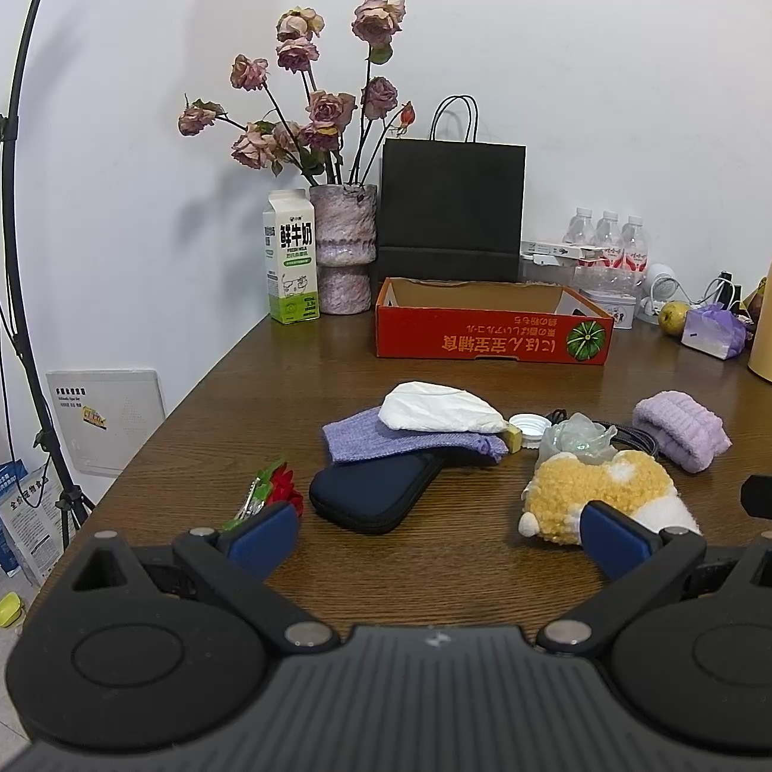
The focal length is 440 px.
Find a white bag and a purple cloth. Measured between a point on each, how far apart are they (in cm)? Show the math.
White bag: at (413, 405), depth ≈ 35.5 cm
Purple cloth: at (357, 438), depth ≈ 34.1 cm
Difference in the image plane ≈ 5.0 cm
Depth difference = 35.5 − 34.1 = 1.4 cm
Straight-line distance = √(difference in the image plane² + depth difference²) = √(5.0² + 1.4²) = 5.2 cm
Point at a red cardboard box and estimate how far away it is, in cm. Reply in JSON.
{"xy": [423, 320], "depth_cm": 56.8}
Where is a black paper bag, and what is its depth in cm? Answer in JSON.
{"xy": [449, 205], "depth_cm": 73.0}
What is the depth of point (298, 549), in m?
0.27
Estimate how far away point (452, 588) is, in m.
0.25
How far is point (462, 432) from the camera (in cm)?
35.2
